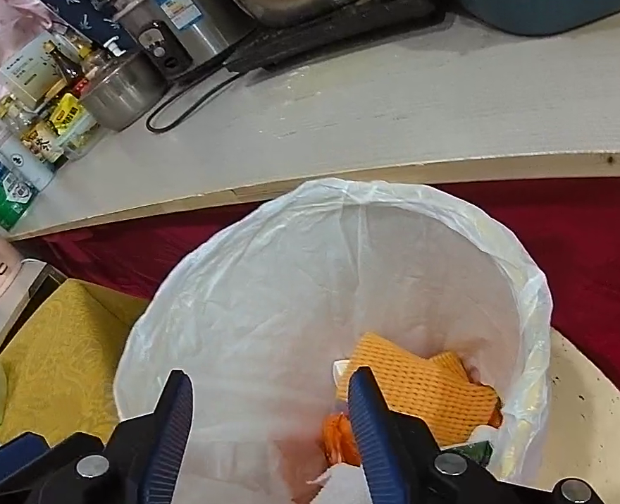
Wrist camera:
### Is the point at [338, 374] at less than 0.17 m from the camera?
nope

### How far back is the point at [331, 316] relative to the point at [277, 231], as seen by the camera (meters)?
0.052 m behind.

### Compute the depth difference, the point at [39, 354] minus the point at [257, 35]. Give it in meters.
My estimate is -0.094 m.

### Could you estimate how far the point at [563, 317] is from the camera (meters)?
About 0.414 m.

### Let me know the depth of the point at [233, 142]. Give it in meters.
0.427 m or so.

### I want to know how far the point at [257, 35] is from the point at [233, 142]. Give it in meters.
Somewhere around 0.199 m.

